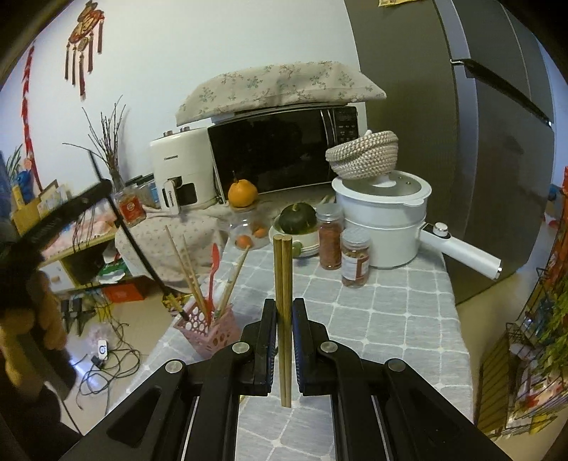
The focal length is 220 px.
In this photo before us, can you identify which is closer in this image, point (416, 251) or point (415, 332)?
point (415, 332)

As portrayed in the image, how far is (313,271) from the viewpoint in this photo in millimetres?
514

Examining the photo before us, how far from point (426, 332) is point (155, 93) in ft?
4.04

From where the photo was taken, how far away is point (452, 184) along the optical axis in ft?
1.45

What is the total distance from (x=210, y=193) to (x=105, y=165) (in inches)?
27.01

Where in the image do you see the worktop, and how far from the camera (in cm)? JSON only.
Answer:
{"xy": [373, 312], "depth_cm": 38.6}

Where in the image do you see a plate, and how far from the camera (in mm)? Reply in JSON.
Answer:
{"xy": [307, 251], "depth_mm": 531}

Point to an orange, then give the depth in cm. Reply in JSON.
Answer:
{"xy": [243, 193], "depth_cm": 54.4}

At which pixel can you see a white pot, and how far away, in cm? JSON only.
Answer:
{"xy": [381, 212], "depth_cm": 38.9}

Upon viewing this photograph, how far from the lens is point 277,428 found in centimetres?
23.3

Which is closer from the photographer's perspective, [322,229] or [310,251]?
[322,229]

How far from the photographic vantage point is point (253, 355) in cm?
7.7

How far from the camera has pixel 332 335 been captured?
1.187 feet

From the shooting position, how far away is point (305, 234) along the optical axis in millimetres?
513

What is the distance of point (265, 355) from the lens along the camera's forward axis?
7.6 cm

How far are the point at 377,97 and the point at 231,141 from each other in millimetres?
439

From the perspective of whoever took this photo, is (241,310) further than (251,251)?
No

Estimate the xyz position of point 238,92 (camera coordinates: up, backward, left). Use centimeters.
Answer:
(42.3, -46.9, 12.6)

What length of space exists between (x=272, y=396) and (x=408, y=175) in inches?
22.30

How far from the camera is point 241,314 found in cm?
43.4

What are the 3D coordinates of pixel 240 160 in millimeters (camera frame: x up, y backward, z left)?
(260, -593, 130)

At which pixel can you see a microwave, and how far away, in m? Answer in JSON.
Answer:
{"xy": [284, 149], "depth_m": 0.591}
